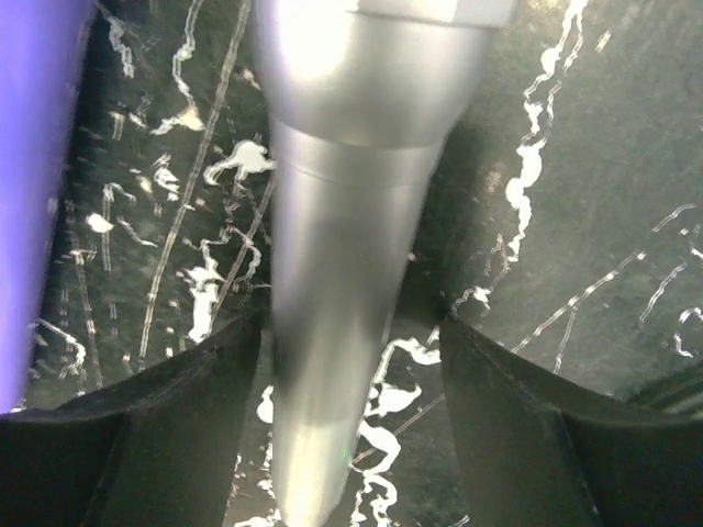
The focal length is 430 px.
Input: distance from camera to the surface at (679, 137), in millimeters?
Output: 112
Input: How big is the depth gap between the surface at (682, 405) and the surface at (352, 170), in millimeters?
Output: 74
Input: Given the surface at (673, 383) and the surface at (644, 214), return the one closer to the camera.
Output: surface at (644, 214)
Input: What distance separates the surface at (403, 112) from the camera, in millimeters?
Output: 73
